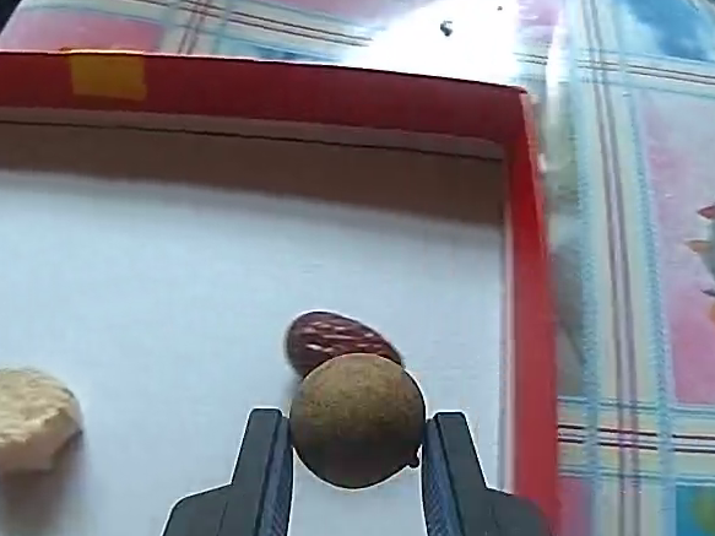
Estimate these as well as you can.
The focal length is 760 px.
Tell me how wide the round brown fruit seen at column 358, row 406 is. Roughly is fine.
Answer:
~21 mm
